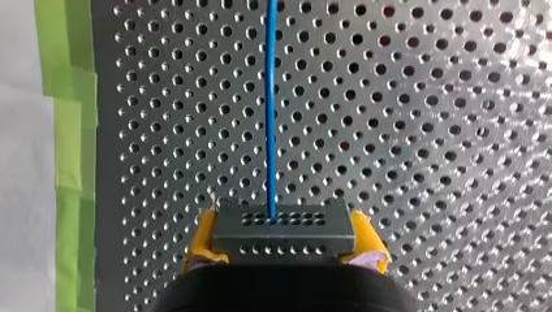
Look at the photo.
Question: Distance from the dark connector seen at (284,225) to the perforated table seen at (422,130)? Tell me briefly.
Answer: Straight-line distance, the perforated table seen at (422,130) to the dark connector seen at (284,225): 224 millimetres.

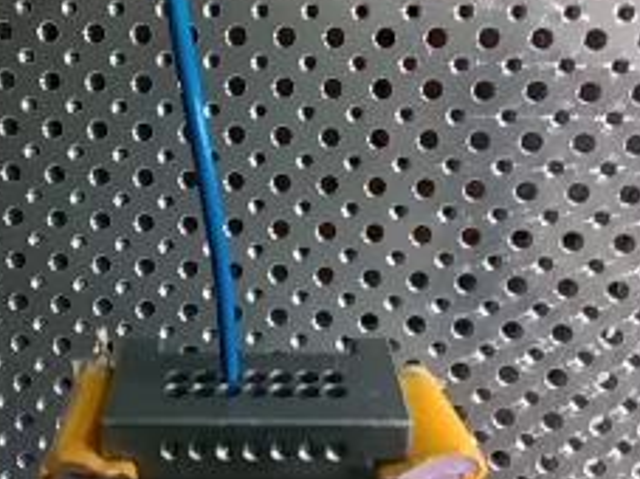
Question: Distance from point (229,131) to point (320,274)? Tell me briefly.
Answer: Straight-line distance, point (320,274) to point (229,131): 74 millimetres.

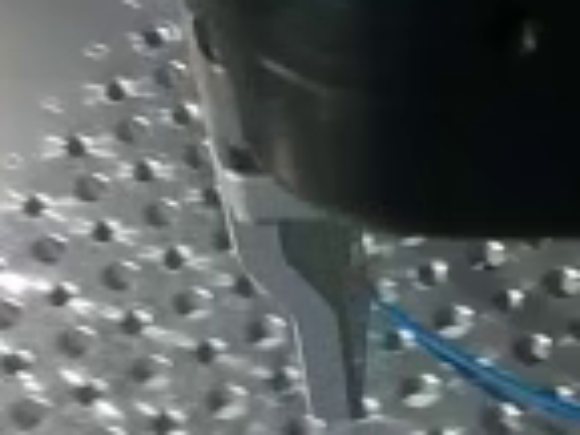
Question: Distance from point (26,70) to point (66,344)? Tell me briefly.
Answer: Straight-line distance, point (66,344) to point (26,70): 88 millimetres.

